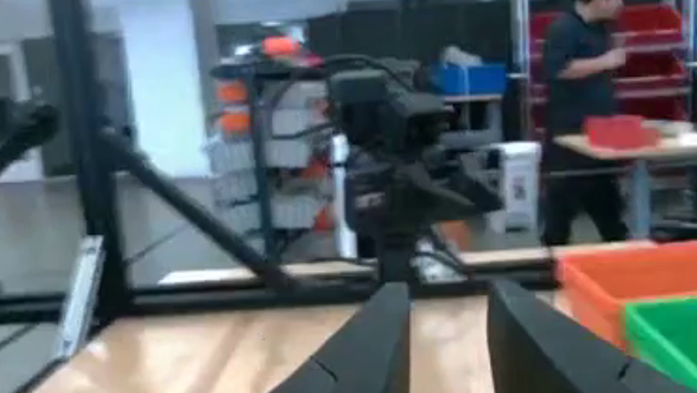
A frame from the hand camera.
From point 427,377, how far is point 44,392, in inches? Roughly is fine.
Best guess: 14 inches.
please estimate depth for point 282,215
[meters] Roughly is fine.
It's about 2.91 meters away.
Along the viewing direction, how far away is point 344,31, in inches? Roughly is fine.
The depth is 172 inches.
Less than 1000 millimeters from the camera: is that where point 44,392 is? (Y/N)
Y
